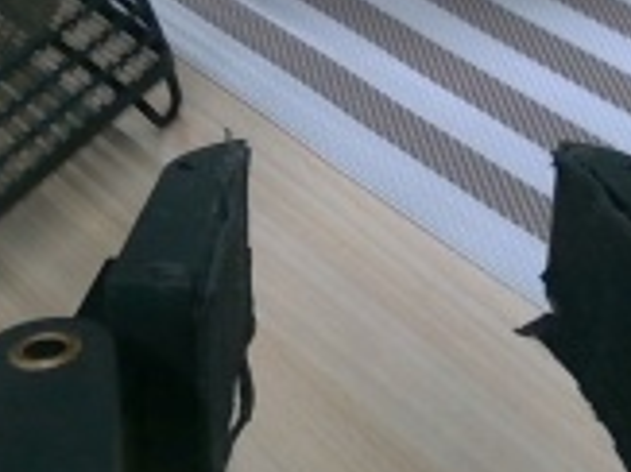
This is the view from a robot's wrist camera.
Depth reading at pixel column 420, row 29 (centimetres)?

approximately 23 centimetres

How far does pixel column 594, row 59 lie from the point of view of this shot (centimetres)?

approximately 22 centimetres

Distance of pixel column 149, row 152 from camera < 40 centimetres? Yes or no?

yes

what is distance of pixel column 423, row 210 to the camera
Answer in centimetres.

approximately 21 centimetres

How do pixel column 125, row 118 and pixel column 5, row 470 compare, which is closer to the camera?

pixel column 5, row 470

